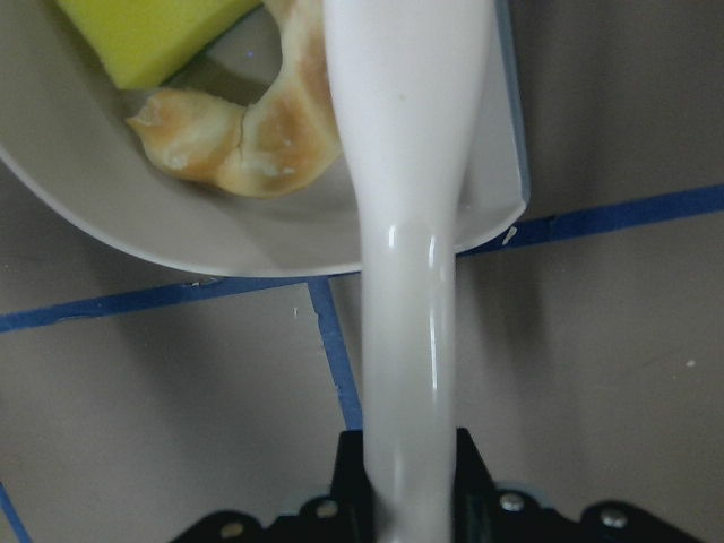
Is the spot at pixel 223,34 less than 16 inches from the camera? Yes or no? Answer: Yes.
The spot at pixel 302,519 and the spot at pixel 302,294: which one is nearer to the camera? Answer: Should be the spot at pixel 302,519.
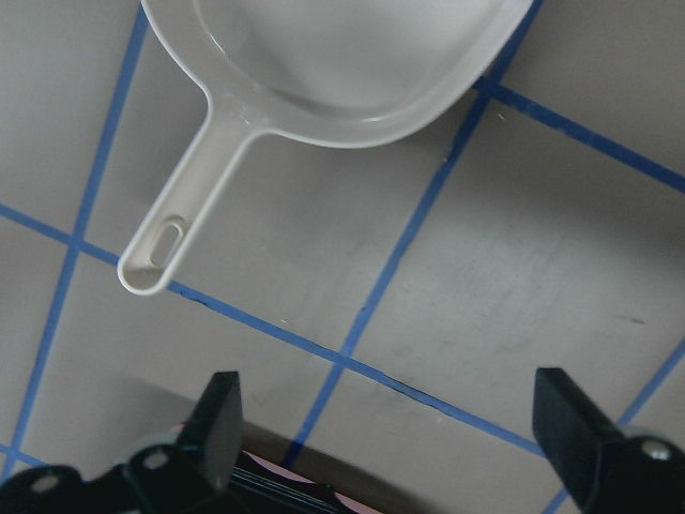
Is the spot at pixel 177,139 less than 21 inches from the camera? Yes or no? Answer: Yes.
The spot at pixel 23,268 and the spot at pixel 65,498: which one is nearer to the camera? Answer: Should be the spot at pixel 65,498.
